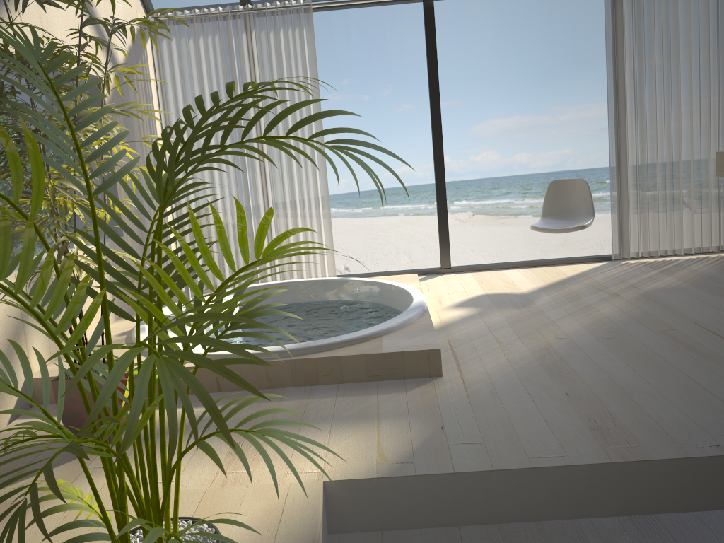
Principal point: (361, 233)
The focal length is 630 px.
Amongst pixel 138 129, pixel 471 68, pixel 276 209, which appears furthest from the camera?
pixel 471 68

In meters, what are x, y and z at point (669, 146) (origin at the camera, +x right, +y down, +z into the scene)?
(2.24, -0.64, 4.56)

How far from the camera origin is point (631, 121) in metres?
4.55

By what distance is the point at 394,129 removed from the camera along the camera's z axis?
48.7 feet

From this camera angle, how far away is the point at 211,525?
1.31 meters

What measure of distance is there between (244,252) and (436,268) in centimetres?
396

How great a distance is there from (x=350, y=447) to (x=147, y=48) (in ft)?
11.7

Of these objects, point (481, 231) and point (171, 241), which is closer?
point (171, 241)

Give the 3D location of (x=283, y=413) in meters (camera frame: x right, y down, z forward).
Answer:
(-0.31, 0.70, 2.44)

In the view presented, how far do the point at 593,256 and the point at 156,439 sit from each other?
143 inches

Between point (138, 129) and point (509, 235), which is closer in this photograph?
point (138, 129)

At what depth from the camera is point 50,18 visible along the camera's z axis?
3.21 metres

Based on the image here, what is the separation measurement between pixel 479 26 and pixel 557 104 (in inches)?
99.8

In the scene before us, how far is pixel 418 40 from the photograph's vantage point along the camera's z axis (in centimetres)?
1457

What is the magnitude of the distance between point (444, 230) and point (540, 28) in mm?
10963

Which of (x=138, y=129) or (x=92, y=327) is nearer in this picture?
(x=92, y=327)

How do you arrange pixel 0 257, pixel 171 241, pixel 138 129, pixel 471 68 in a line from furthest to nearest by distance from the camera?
pixel 471 68
pixel 138 129
pixel 171 241
pixel 0 257

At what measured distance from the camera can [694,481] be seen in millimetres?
1872

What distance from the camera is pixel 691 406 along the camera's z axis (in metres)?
2.20

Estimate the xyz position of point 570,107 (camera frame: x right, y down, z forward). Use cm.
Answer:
(476, -287, 1424)

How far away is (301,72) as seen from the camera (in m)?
4.59

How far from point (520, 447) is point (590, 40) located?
13.7 m

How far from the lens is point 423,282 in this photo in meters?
4.59
